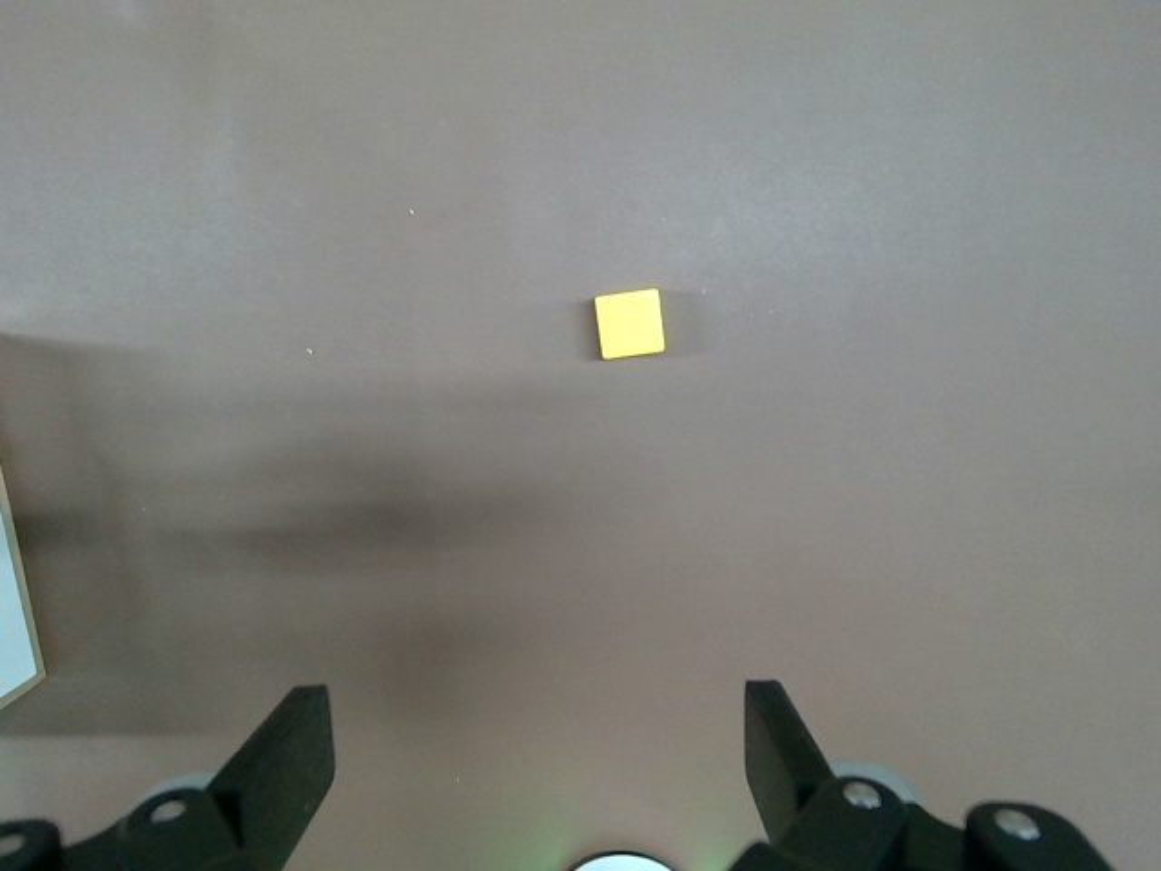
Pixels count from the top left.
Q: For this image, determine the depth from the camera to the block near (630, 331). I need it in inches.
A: 22 inches
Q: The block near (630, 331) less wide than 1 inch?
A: no
